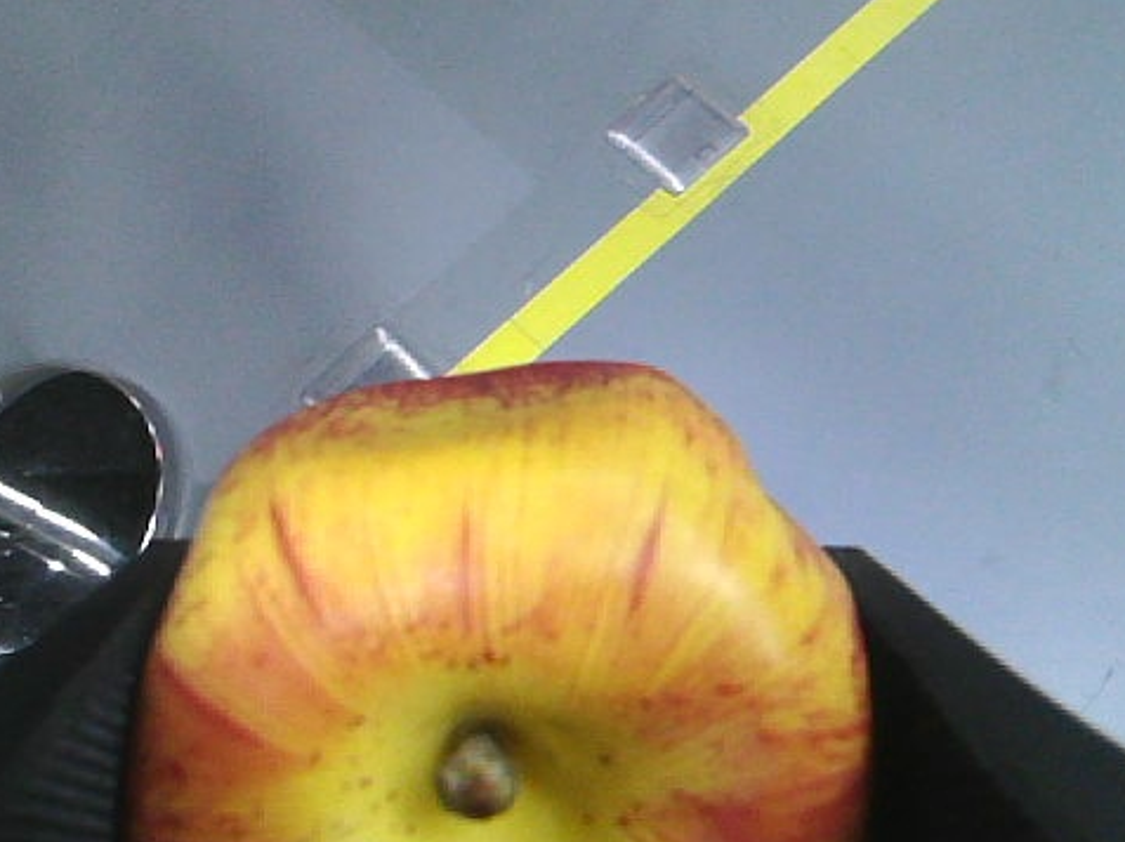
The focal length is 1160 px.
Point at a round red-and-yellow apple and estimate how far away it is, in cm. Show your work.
Pixel: (505, 671)
Opposite edges: (152, 652), (862, 652)
Apparent size = 862 − 152 = 710 px
True size ≈ 6.1 cm
Depth = focal length × true size / apparent size = 1160 × 6.1 / 710 = 10.0 cm
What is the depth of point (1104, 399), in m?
1.117
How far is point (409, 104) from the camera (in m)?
1.372
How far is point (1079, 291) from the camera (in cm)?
116.5
